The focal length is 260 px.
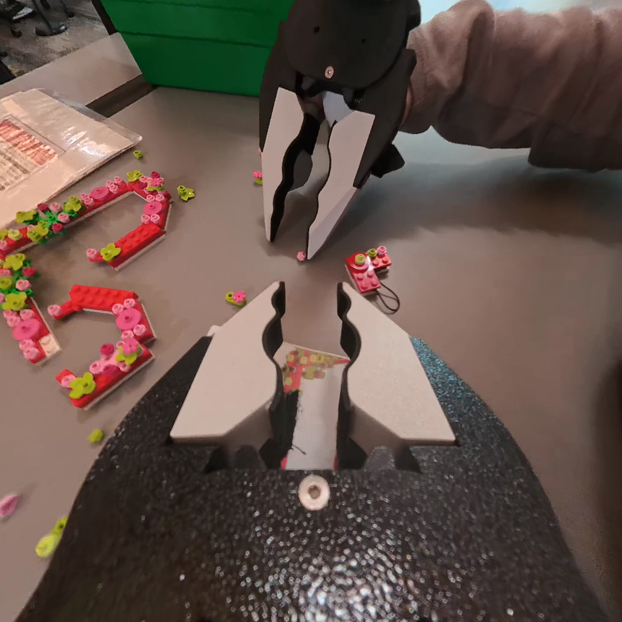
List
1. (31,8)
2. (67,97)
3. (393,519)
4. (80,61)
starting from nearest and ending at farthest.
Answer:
(393,519)
(67,97)
(80,61)
(31,8)

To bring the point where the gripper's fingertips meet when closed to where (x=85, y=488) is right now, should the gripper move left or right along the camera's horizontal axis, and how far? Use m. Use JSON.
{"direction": "left", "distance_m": 0.046}

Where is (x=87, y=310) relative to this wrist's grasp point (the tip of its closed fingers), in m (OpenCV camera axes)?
(-0.170, 0.015, 0.046)

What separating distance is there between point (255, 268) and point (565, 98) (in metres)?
0.255

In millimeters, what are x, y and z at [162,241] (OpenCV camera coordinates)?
(-130, -61, 229)

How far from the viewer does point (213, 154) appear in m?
0.282

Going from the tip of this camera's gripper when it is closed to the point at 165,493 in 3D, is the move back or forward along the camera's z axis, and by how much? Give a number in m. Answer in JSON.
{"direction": "back", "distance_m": 0.100}

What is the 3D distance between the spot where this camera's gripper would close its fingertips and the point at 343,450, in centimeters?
9.9

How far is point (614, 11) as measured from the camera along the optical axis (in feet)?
0.545

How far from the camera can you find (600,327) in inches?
7.38

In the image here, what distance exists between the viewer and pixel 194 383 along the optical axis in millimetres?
76

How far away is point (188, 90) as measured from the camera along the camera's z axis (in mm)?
341

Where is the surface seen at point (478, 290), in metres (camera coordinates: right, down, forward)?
(0.130, -0.016, 0.203)

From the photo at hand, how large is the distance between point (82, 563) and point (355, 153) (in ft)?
0.665

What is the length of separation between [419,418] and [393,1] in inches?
8.02

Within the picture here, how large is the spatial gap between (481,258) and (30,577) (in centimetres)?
34.5

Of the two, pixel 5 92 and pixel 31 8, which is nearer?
pixel 5 92

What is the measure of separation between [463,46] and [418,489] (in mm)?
252

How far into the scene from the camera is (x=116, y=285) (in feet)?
0.685

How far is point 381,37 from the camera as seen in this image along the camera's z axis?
14.4 centimetres

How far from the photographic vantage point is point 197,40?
28.8cm

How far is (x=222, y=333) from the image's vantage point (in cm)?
9.5

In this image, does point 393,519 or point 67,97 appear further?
point 67,97

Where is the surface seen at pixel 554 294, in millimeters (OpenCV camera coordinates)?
(187, -12, 200)

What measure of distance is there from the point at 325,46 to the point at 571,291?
24.4 cm

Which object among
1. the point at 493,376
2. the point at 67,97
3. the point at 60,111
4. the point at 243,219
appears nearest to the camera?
the point at 493,376

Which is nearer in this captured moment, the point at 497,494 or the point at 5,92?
the point at 497,494
